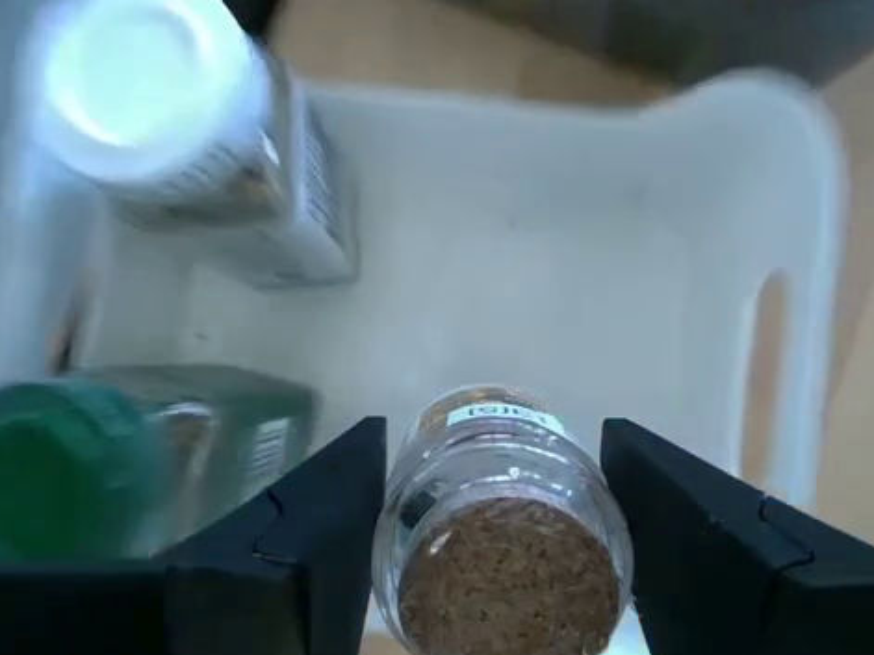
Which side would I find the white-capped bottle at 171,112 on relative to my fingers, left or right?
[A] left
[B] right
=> [A]
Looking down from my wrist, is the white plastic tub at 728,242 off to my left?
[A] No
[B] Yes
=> [A]
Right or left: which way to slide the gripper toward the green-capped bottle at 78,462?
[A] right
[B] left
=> [B]
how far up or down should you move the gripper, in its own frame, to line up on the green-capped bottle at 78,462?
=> 3 millimeters down
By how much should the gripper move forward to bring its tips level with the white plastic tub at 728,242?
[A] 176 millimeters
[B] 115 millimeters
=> [B]
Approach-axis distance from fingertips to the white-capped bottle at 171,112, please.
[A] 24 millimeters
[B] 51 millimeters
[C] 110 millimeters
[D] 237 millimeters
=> [A]
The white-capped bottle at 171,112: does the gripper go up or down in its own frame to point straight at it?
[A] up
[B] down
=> [A]
